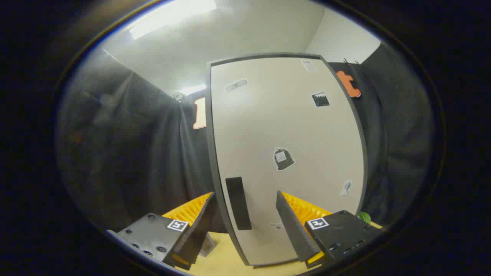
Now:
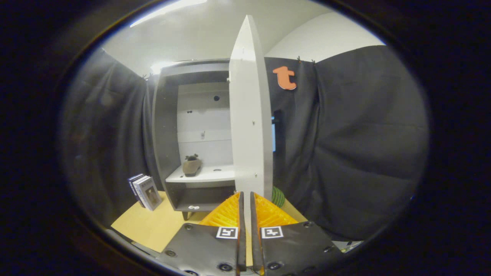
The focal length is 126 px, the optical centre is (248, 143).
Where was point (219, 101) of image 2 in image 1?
hidden
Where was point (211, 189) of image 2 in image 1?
hidden
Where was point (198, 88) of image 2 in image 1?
hidden
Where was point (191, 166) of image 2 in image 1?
hidden
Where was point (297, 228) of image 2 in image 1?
on the gripper
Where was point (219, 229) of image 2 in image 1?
on the gripper
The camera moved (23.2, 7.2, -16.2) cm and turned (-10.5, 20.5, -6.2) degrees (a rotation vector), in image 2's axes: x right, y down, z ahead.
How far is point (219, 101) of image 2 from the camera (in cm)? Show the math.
Same point in image 1: hidden, so can't triangulate
Depth ≈ 76.2 cm
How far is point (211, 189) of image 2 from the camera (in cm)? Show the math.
Same point in image 1: hidden, so can't triangulate
Depth ≈ 69.9 cm
